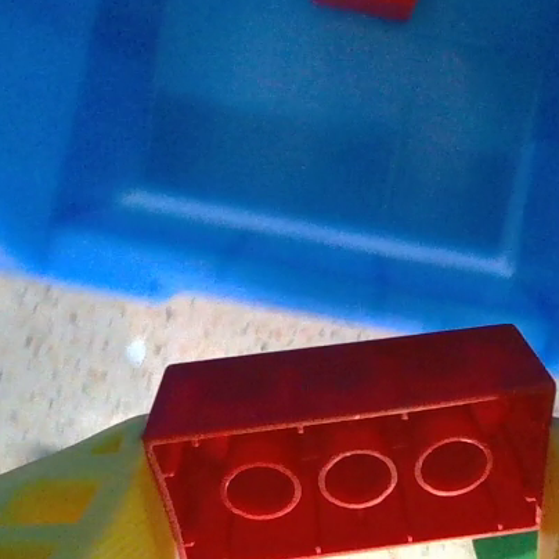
1. Before I pick it up, is the held brick wider than 0.7 inches? Reply YES or NO.
YES
